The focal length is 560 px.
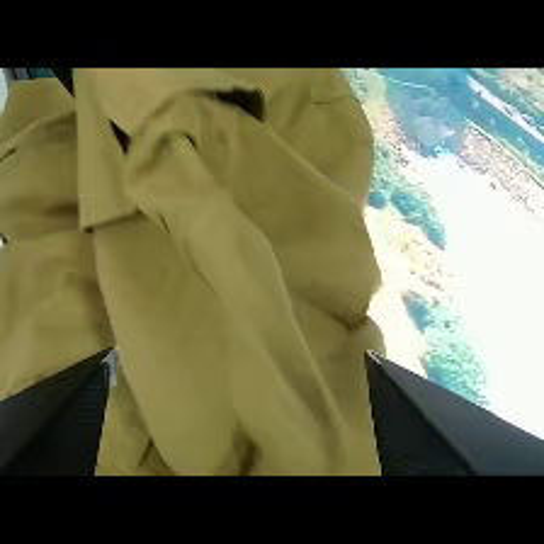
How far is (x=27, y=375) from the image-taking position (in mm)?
463

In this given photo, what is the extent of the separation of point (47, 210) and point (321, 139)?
0.270 m

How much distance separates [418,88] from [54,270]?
0.380m

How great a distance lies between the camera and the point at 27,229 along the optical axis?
536 mm

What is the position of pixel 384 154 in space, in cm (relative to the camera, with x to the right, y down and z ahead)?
(13.7, -13.6, 51.1)

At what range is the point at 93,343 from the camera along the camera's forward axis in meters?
0.464

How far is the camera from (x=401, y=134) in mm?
513

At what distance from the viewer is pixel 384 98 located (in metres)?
0.531

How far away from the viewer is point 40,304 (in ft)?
1.634

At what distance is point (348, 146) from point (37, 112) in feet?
1.111

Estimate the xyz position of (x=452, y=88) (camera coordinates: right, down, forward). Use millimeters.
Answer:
(201, -198, 517)

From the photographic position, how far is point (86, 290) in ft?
1.603

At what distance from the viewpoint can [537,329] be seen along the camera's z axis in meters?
0.422

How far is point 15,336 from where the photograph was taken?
1.627 ft

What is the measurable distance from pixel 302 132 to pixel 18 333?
0.320 metres

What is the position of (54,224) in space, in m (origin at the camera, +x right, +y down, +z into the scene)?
(-0.175, -0.075, 0.536)
